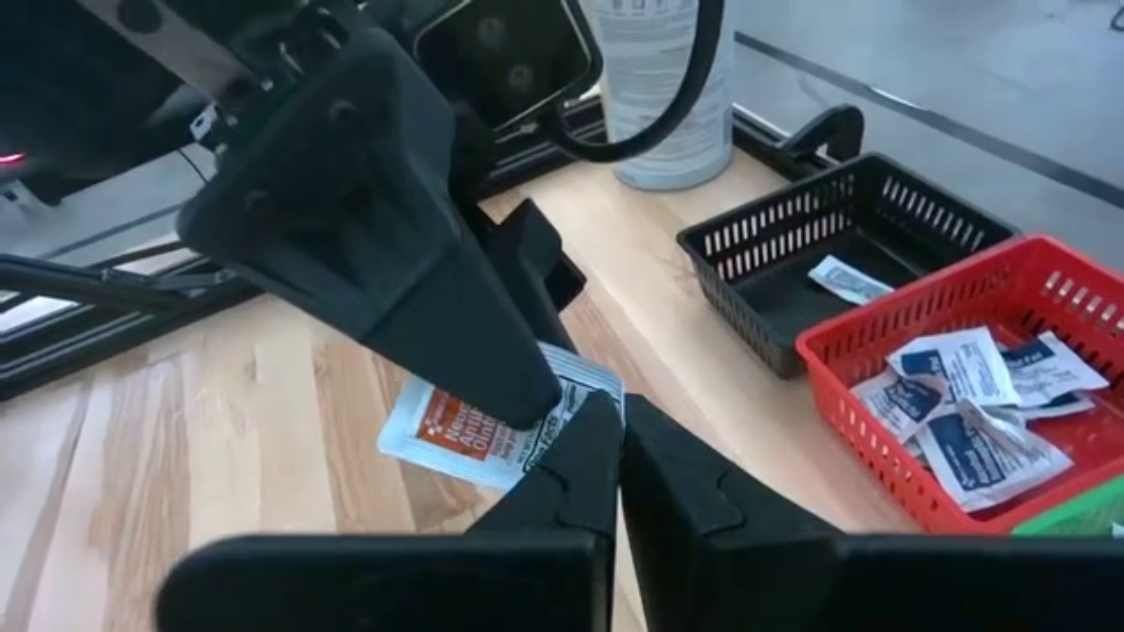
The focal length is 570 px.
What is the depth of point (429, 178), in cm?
11.9
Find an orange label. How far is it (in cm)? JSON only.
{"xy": [459, 429], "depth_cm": 11.0}
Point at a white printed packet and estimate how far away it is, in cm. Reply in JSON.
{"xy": [954, 359], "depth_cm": 29.6}
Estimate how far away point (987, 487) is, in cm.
25.5
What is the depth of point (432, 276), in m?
0.11
